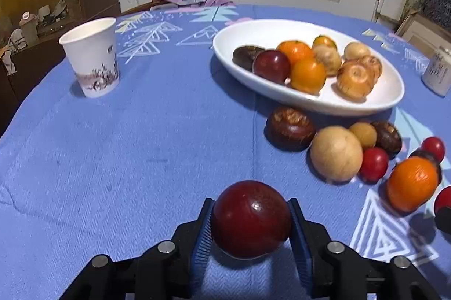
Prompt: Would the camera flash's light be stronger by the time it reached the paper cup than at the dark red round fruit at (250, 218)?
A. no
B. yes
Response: A

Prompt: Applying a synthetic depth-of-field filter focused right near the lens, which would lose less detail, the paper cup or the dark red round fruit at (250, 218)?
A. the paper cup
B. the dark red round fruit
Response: B

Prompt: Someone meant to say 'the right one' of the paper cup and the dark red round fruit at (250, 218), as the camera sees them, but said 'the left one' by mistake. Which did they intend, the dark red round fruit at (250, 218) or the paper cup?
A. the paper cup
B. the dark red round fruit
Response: B

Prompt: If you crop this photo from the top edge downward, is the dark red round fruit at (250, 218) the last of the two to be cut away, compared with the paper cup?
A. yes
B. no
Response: A

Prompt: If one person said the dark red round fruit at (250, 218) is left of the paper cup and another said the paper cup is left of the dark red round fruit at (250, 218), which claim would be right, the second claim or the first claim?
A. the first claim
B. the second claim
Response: B

